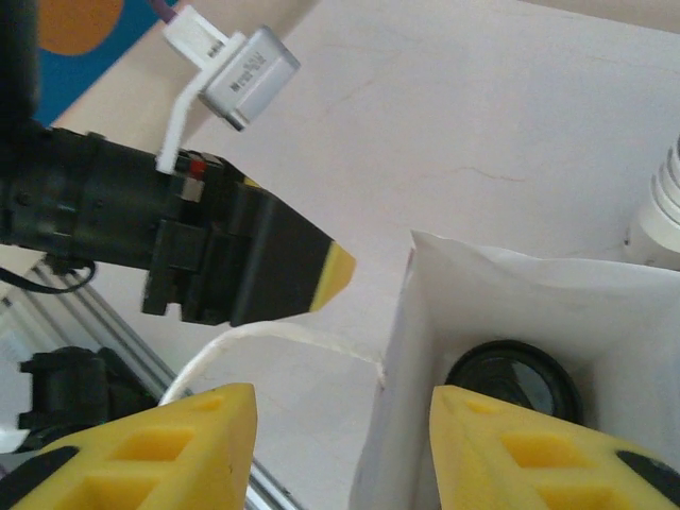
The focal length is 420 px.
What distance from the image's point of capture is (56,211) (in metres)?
0.169

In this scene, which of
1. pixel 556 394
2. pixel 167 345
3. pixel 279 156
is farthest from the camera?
pixel 279 156

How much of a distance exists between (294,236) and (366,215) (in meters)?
0.345

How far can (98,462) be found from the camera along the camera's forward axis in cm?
6.0

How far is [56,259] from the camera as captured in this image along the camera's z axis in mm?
182

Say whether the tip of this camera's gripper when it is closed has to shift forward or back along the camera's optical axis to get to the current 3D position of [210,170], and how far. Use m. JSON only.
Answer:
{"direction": "forward", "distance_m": 0.100}

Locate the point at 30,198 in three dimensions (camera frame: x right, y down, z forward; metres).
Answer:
(-0.123, -0.023, 0.165)

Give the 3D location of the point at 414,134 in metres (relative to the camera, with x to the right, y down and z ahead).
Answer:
(0.102, -0.160, 0.554)

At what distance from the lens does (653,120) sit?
475mm

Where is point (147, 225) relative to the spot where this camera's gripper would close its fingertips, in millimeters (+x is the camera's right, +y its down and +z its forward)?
(-84, -46, 87)

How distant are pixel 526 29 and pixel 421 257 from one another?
21.08 inches

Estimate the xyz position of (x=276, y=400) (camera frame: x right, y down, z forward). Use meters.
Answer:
(-0.066, 0.156, 0.449)

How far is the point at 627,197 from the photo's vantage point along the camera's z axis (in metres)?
0.445

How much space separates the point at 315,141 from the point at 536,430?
560mm

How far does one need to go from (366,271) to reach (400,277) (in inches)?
1.60

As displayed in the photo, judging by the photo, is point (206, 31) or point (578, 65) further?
point (578, 65)

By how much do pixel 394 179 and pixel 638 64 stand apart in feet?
1.086

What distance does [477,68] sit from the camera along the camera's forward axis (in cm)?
57.4

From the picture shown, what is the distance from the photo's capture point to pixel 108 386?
0.413 meters

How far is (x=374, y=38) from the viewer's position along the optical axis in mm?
654

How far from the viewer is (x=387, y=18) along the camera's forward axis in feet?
2.187

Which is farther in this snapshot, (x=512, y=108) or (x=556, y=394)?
(x=512, y=108)

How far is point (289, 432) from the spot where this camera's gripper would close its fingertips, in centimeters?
37.3

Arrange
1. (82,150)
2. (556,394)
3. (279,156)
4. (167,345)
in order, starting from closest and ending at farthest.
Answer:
(82,150), (556,394), (167,345), (279,156)

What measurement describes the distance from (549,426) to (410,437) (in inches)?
10.30

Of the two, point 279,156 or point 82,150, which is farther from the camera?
point 279,156

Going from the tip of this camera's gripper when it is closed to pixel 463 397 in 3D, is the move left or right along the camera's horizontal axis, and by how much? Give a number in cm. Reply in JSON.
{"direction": "right", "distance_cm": 2.4}
